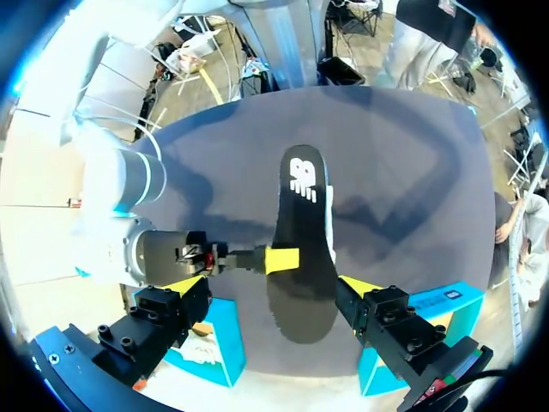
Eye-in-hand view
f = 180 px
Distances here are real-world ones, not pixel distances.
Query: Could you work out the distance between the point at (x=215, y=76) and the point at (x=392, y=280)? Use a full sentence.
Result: The Euclidean distance from the point at (x=215, y=76) to the point at (x=392, y=280) measures 212.5 centimetres.
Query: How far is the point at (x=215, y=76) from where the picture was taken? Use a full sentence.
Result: The range from the camera to the point at (x=215, y=76) is 145.4 centimetres.
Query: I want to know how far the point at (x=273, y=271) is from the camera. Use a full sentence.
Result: The point at (x=273, y=271) appears at a camera distance of 19.7 centimetres.
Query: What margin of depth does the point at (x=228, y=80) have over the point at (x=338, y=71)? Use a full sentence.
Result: How much farther the point at (x=228, y=80) is than the point at (x=338, y=71) from the camera: 55.7 centimetres.
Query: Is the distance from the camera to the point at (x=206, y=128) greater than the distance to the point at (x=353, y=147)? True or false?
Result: True
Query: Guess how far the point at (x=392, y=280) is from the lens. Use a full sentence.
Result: The distance from the camera to the point at (x=392, y=280) comes out to 39.2 centimetres.
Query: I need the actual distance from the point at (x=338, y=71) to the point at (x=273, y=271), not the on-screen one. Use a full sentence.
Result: As the crow flies, the point at (x=338, y=71) to the point at (x=273, y=271) is 122.8 centimetres.
